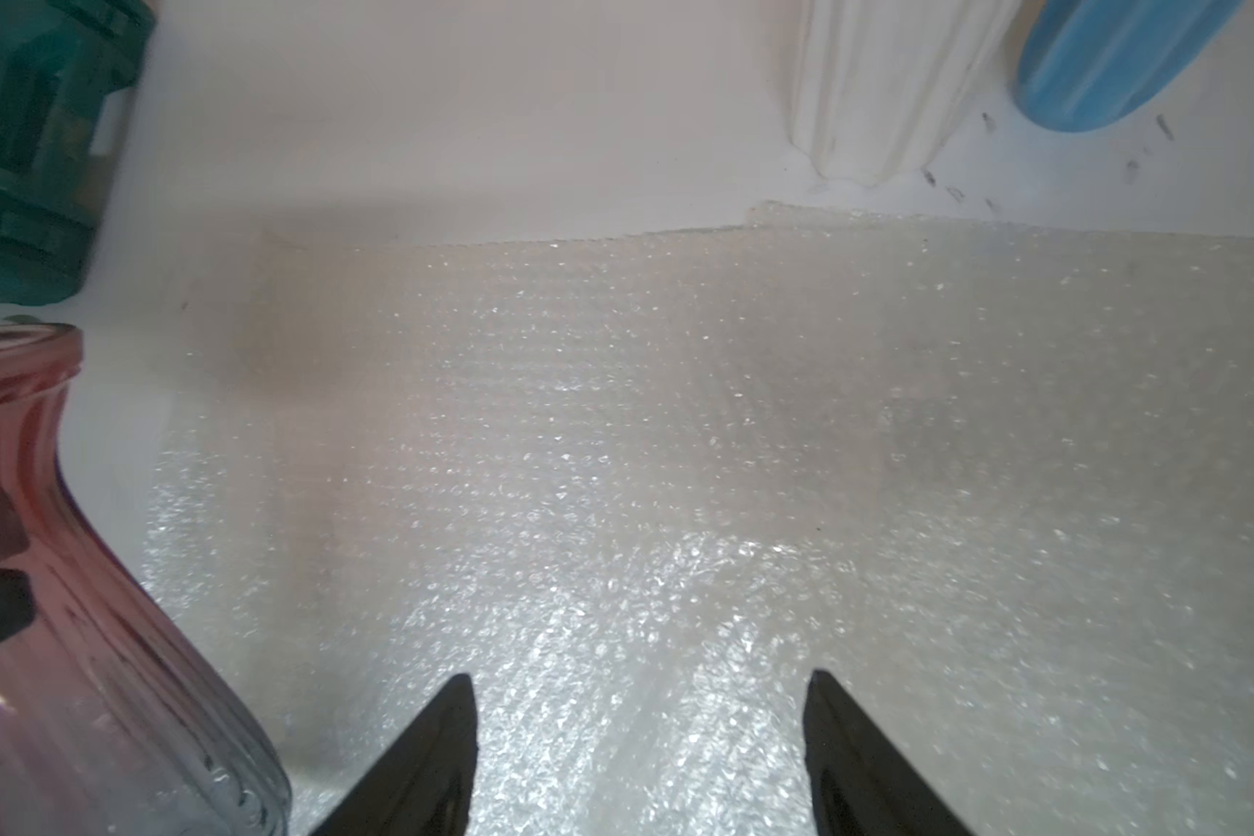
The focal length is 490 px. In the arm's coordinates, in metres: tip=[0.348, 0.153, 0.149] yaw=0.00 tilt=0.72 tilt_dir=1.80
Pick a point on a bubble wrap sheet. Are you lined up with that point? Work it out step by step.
Bubble wrap sheet: pixel (642, 475)
Where the gripper would land if lowered vertically: (690, 617)
Offset right in the image ≈ -0.022 m
Offset up in the image ≈ 0.062 m
Image right, in the arm's axes = (cos(yaw), sin(yaw)) = (cos(0.00), sin(0.00)) = (1.000, 0.000)
Image up, in the arm's axes = (-sin(yaw), cos(yaw)) = (0.000, 1.000)
Move = offset right × image right + offset up × image up = -0.022 × (1.000, 0.000) + 0.062 × (0.000, 1.000) = (-0.022, 0.062) m
Target = tip + move = (0.348, 0.153) + (-0.022, 0.062) = (0.326, 0.215) m
Length of the move = √((-0.022)² + 0.062²) = 0.066 m
Lined up (within 0.02 m)? 0.066 ≥ 0.02, so no
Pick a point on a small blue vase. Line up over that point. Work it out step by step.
Small blue vase: pixel (1106, 52)
Where the gripper would land if lowered vertically: (690, 617)
Offset right in the image ≈ 0.179 m
Offset up in the image ≈ 0.214 m
Image right, in the arm's axes = (cos(yaw), sin(yaw)) = (cos(0.00), sin(0.00)) = (1.000, 0.000)
Image up, in the arm's axes = (-sin(yaw), cos(yaw)) = (0.000, 1.000)
Move = offset right × image right + offset up × image up = 0.179 × (1.000, 0.000) + 0.214 × (0.000, 1.000) = (0.179, 0.214) m
Target = tip + move = (0.348, 0.153) + (0.179, 0.214) = (0.527, 0.367) m
Length of the move = √(0.179² + 0.214²) = 0.279 m
Lined up before moving (within 0.02 m)? 0.279 ≥ 0.02, so no
